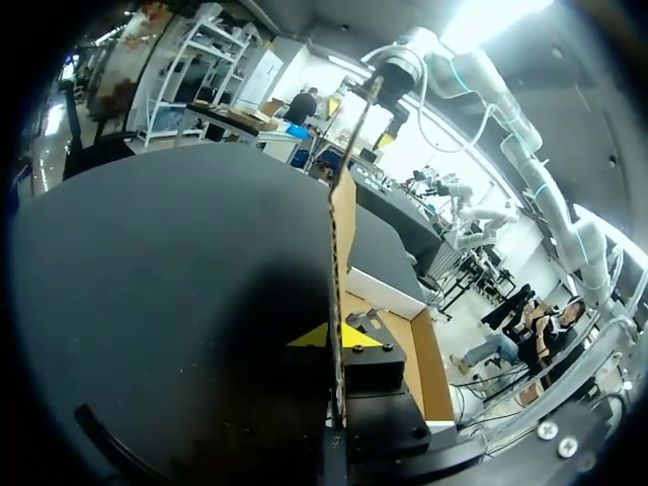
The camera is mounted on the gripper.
What's the range from the camera to the spot at pixel (442, 290), in meters? Roughly is fine. Number only.
Answer:
1.8
Where along the depth axis is the spot at pixel (241, 131), counting from the camera, in meters? Roughly is fine. Number only.
Answer:
1.1
Please report the distance between the lens and the spot at pixel (203, 131). Measure in meters. Roughly is fine. Number only.
Answer:
2.5
depth from camera for the spot at pixel (469, 219)
Measure in meters. Roughly is fine. Number only.
Answer:
1.3
At what distance from the camera does the spot at pixel (498, 192) appear, in meters? Roughly is fine. Number only.
Answer:
3.8
